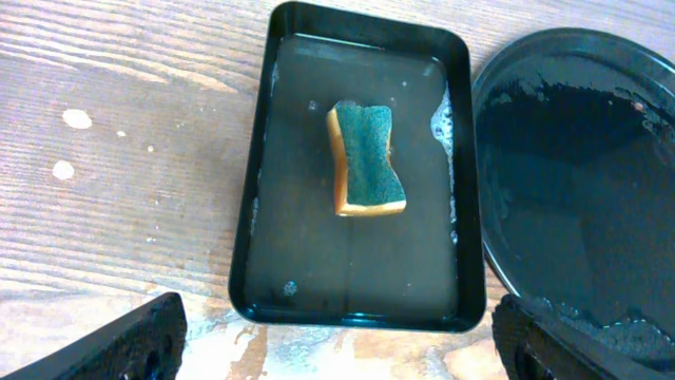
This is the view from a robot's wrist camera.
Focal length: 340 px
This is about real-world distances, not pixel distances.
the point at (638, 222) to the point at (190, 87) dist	0.46 m.
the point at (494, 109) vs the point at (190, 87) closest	The point at (190, 87).
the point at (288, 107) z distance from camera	0.31 m.
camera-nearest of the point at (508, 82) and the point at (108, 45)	The point at (108, 45).
